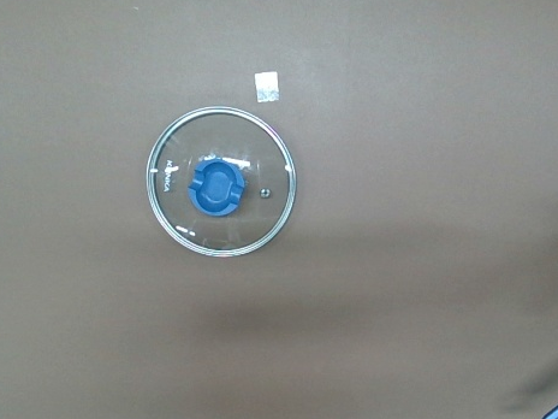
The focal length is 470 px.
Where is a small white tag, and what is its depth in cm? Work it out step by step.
Position in the image: (266, 81)
Opposite edges: (265, 72), (268, 102)
Size in pixels = √((268 - 265)² + (102 - 72)²) = 30 px
Real size ≈ 3.2 cm
Depth = focal length · real size / size in pixels = 470 · 3.2 / 30 = 50.1 cm
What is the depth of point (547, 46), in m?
0.515
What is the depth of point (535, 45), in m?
0.515
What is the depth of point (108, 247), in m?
0.561
